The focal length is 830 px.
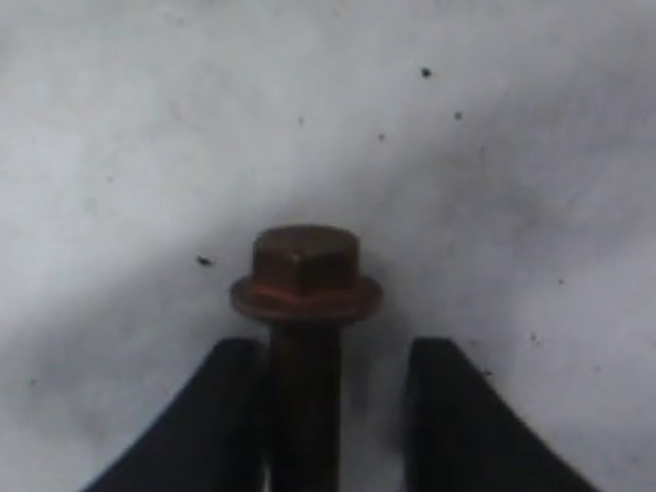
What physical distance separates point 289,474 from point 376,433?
0.051ft

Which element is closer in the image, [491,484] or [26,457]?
[491,484]

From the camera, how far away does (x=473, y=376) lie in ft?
0.339

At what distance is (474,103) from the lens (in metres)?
0.114

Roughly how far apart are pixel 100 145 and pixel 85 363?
30mm

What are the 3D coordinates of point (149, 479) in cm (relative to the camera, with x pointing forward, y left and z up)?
(8.2, 1.7, -2.2)

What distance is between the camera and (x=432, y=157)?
115 millimetres

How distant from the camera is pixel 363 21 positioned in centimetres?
11.0

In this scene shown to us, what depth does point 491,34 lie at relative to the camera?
0.367ft

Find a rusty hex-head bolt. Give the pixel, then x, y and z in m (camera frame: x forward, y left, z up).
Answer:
(307, 287), at (0.099, 0.002, -0.005)

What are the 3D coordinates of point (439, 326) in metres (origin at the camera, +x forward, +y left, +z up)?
(0.120, -0.016, -0.011)

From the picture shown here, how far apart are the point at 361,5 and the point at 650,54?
41 mm

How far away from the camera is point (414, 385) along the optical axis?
0.108m

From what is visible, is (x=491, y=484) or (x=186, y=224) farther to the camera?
(x=186, y=224)

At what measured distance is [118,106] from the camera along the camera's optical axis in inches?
4.29

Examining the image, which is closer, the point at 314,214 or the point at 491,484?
the point at 491,484

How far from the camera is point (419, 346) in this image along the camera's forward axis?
0.113 m

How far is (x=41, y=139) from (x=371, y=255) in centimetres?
4.7
